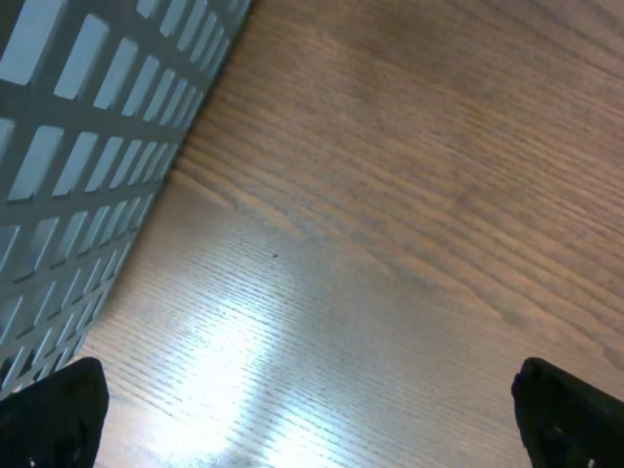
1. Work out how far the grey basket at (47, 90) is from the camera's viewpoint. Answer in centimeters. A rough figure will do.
Around 12 cm.
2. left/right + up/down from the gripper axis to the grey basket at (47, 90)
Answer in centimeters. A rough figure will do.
Left by 8 cm and up by 6 cm.
